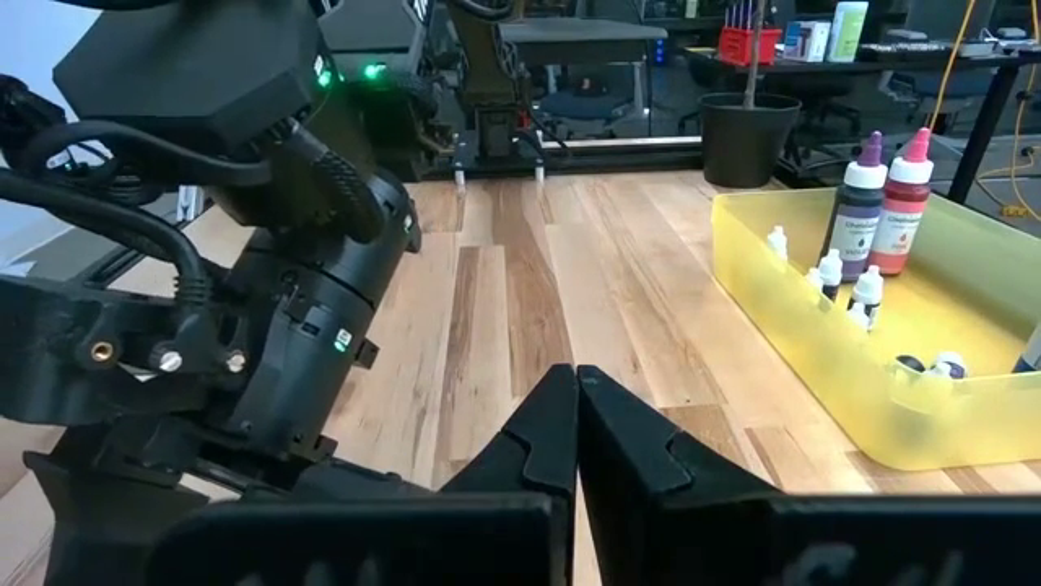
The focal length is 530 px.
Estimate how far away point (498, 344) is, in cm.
38.8
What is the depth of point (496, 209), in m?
0.635
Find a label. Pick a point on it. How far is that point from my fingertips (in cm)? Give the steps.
Where the fingertips would meet: pixel (578, 385), depth ≈ 10.9 cm
Label: pixel (898, 222), depth ≈ 42.7 cm
Ahead = object depth - fingertip depth = 42.7 - 10.9 = 31.8 cm
Right of the fingertips ≈ 29.3 cm
Down from the fingertips ≈ -7.9 cm
Distance = sqrt(ahead^2 + right^2 + down^2) = sqrt(31.8^2 + 29.3^2 + (-7.9)^2) = 44.0 cm
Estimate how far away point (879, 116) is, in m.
3.159
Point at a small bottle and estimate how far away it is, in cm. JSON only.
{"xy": [869, 284], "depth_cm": 36.6}
